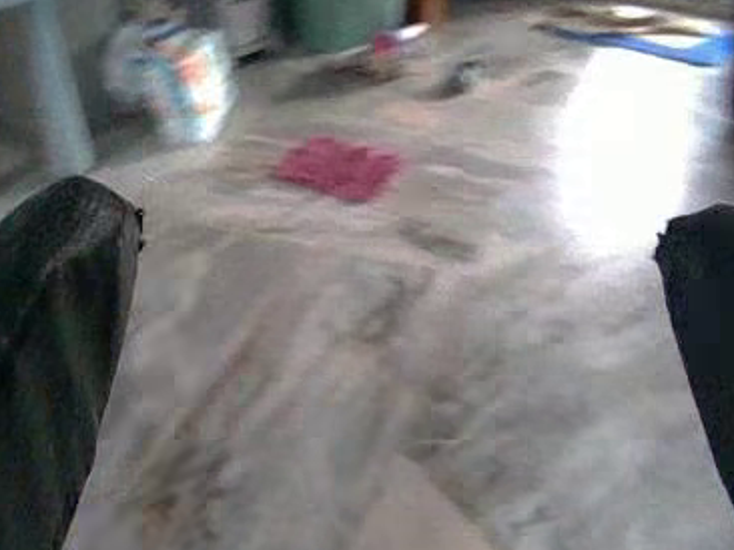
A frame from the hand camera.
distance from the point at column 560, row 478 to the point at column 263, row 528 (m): 0.394
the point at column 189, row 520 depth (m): 1.040
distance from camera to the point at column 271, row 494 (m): 1.074
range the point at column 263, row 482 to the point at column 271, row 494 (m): 0.024
